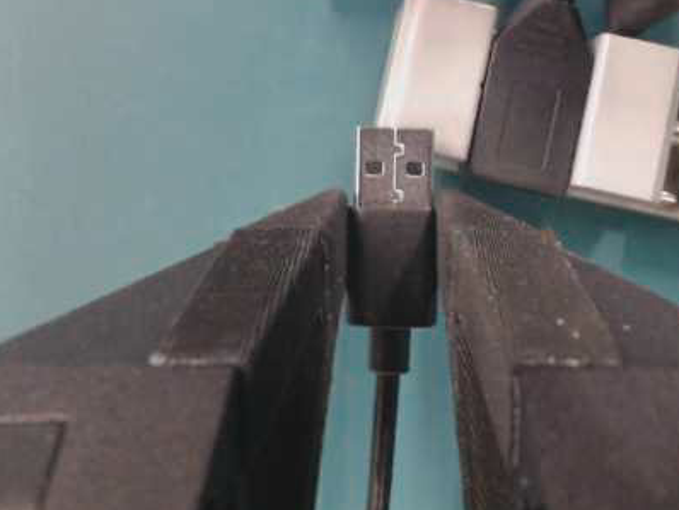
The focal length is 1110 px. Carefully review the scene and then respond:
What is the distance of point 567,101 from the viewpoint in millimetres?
170

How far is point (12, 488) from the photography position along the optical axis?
0.229ft

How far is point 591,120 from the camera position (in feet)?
0.562

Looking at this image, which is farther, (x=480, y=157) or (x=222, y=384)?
(x=480, y=157)

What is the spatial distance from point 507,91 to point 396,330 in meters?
0.041

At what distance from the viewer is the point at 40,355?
3.39 inches

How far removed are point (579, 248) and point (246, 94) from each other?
0.064 metres

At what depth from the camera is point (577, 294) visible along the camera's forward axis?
0.333 ft

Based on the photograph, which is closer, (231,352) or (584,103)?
(231,352)

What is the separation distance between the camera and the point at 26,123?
0.189 metres

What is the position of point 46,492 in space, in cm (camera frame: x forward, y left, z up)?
(7.0, 1.8, -1.5)

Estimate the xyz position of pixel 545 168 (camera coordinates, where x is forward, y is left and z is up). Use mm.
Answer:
(170, -32, 13)

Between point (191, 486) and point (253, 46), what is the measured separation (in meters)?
0.132

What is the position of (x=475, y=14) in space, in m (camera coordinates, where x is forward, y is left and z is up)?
(0.171, -0.021, 0.037)

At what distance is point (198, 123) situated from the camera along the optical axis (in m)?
0.191

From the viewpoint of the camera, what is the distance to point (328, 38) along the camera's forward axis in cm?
19.3

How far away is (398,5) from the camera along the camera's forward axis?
193mm

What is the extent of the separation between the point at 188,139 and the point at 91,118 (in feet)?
0.054

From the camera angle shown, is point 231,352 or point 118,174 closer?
point 231,352

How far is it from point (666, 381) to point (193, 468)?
35 mm
